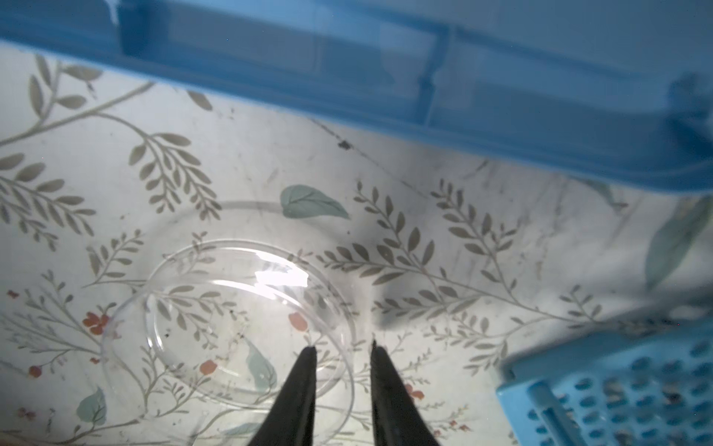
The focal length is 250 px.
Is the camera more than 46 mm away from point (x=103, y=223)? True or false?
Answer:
True
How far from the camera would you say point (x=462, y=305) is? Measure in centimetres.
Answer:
9.7
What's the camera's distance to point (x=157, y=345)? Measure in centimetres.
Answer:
10.9
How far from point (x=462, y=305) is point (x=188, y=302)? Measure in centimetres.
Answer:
10.8
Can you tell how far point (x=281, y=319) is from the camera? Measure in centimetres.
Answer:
10.2
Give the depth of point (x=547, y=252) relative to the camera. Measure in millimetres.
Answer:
87
